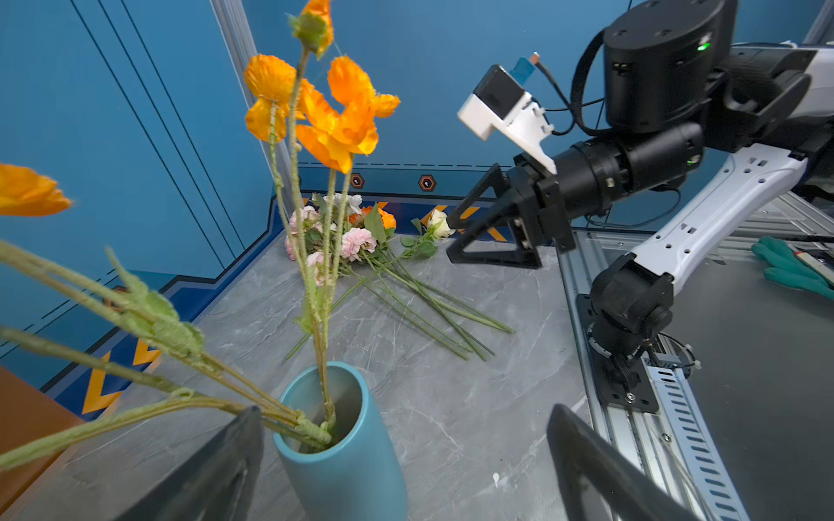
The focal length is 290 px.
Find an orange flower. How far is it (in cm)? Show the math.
Location: (343, 134)
Edges: (310, 152), (370, 80)
Span in pixels = sqrt((370 - 310)^2 + (152 - 80)^2) = 94 px
Physical span ≈ 6.2 cm
Distance = focal length * physical span / span in pixels = 290 * 6.2 / 94 = 19.1 cm
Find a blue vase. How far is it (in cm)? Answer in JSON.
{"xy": [349, 483], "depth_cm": 21.0}
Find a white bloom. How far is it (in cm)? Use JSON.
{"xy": [438, 226], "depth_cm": 74.6}
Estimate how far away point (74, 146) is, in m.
0.427
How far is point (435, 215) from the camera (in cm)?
75.6
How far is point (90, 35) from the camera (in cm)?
43.3
